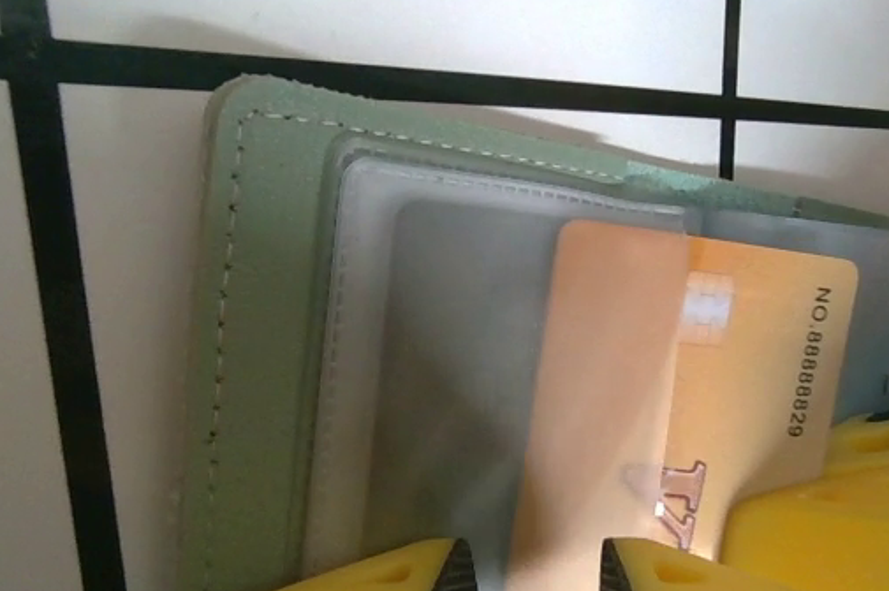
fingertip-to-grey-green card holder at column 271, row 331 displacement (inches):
left by 1.1, then up by 1.4, then back by 0.1
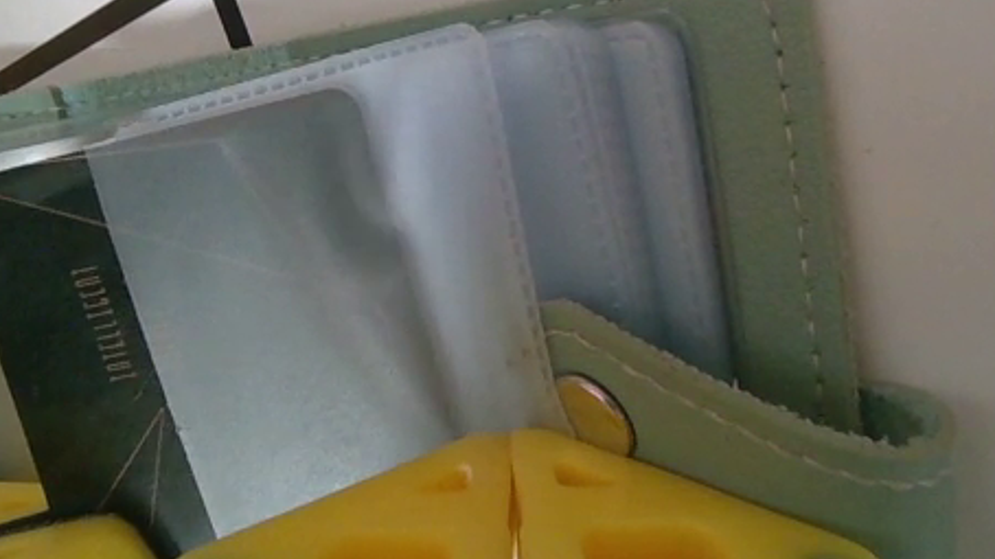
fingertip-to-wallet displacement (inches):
right by 0.8, then up by 1.4, then back by 0.1
